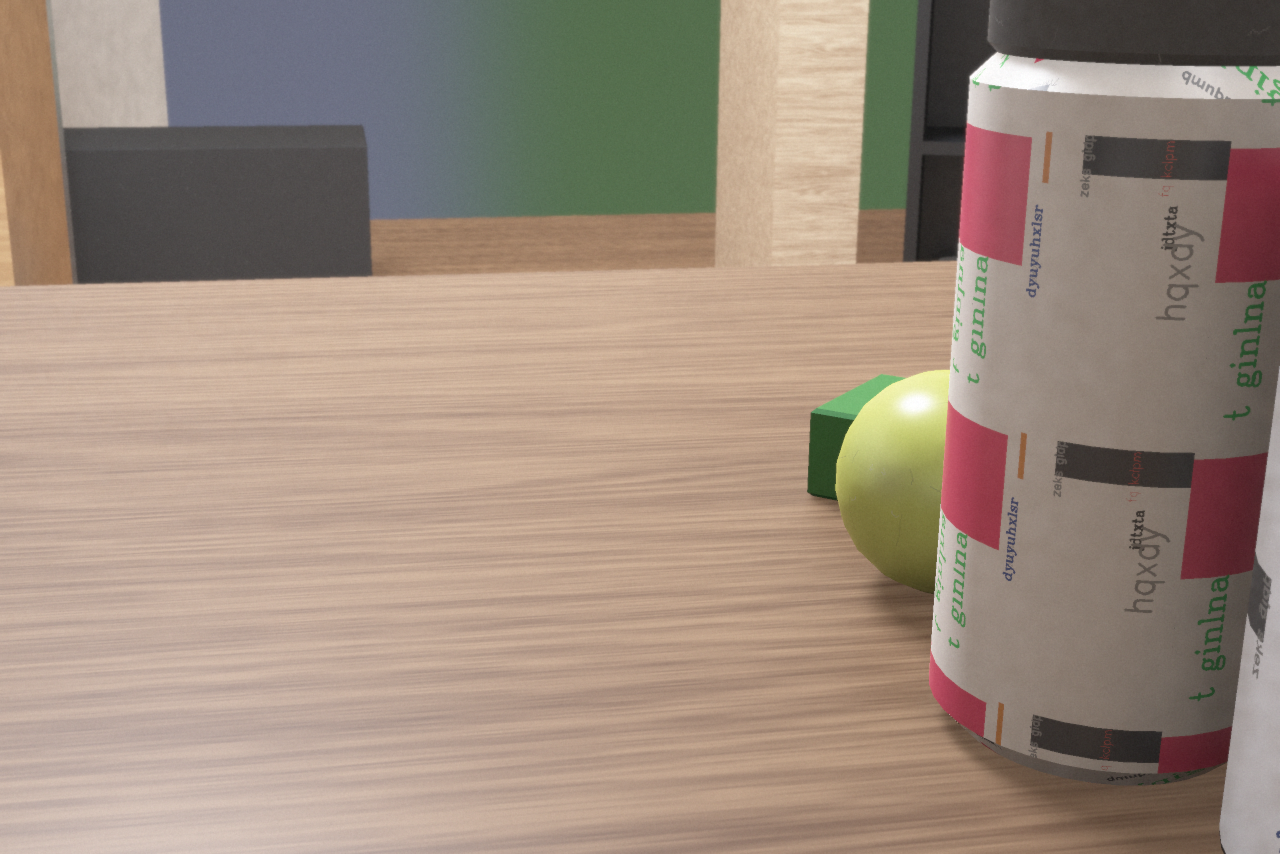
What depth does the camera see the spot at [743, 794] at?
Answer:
approximately 0.306 metres
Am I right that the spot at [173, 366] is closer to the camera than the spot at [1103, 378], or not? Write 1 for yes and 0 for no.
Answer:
0
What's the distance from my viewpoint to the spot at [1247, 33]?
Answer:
approximately 0.266 metres
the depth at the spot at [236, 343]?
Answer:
approximately 0.646 metres
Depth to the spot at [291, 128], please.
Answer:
approximately 3.489 metres
